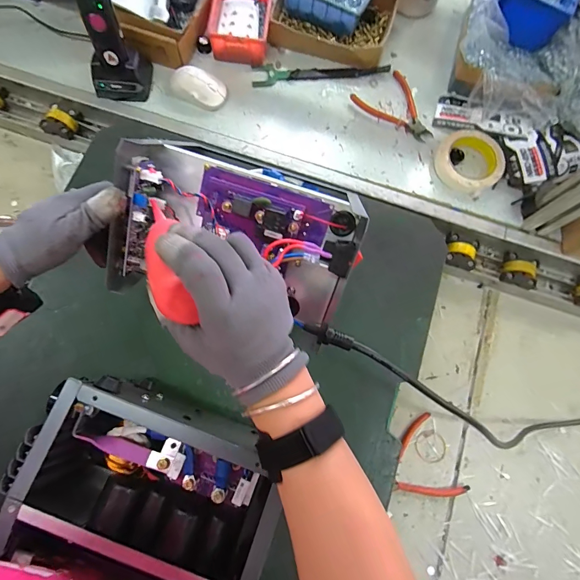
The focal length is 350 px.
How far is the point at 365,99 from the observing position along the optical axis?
24.66 inches

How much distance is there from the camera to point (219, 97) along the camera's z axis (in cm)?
58.2

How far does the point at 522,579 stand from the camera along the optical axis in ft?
1.686

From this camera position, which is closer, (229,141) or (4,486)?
(4,486)

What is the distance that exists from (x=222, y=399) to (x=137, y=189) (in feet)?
0.946

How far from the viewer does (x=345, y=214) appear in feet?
1.181

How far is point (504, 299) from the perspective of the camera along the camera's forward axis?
0.629m

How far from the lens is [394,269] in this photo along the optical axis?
54.4 centimetres

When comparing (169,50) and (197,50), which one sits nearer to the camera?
(169,50)

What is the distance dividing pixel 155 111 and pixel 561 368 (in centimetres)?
82.5

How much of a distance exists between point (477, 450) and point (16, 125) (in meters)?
0.983

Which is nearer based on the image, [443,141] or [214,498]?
[214,498]

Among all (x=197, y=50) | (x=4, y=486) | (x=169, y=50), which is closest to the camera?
(x=4, y=486)

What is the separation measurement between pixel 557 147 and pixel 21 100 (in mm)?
924

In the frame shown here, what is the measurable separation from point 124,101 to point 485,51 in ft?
1.990

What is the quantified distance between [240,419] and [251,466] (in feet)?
0.499

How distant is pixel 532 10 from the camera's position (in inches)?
21.45

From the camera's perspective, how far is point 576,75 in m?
0.542

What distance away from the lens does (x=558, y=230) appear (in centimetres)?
55.4

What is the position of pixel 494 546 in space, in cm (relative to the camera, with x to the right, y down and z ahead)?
(30.7, 38.4, 52.3)

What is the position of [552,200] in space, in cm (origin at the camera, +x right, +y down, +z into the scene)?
(38.1, -13.0, 50.8)

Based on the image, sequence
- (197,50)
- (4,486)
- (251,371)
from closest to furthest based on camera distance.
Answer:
(251,371)
(4,486)
(197,50)

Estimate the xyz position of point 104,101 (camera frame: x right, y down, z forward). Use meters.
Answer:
(-0.313, -0.317, 0.589)
